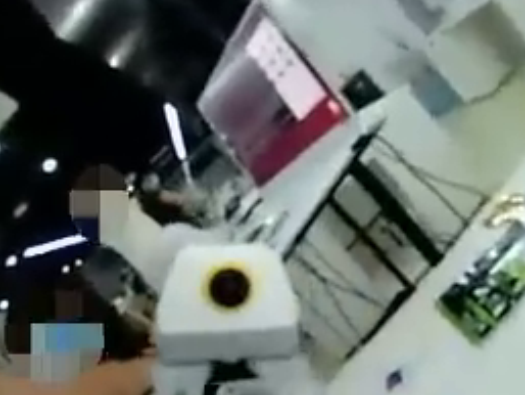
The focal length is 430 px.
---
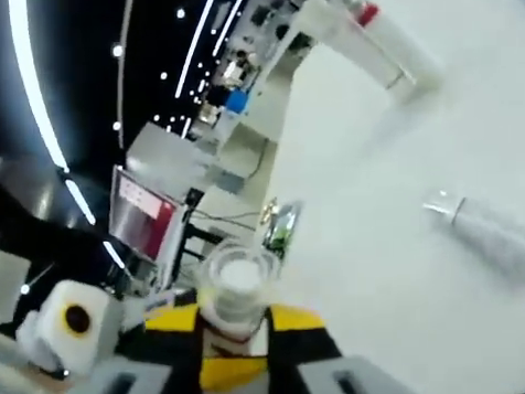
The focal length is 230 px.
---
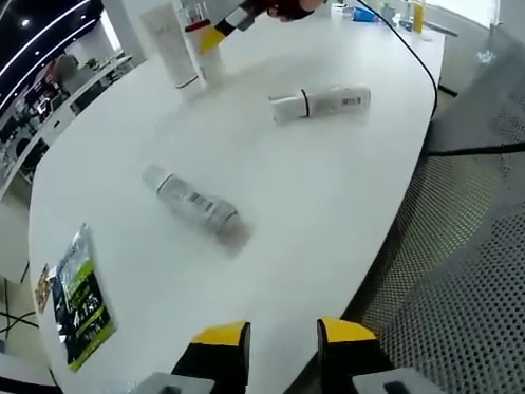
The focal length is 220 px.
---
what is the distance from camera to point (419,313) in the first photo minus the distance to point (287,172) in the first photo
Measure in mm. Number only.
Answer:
-266
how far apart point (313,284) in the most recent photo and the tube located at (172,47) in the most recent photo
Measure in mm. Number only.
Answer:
366
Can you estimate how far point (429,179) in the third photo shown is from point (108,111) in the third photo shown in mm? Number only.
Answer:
732
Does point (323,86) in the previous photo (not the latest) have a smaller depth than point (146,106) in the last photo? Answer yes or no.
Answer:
no
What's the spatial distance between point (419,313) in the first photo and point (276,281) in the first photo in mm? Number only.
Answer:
311
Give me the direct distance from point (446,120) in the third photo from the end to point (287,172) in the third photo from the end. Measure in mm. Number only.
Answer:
3560
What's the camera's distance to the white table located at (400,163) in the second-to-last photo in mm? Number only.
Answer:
244
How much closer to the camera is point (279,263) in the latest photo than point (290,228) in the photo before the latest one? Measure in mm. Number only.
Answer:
271
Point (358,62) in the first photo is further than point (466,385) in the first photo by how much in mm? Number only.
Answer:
4143
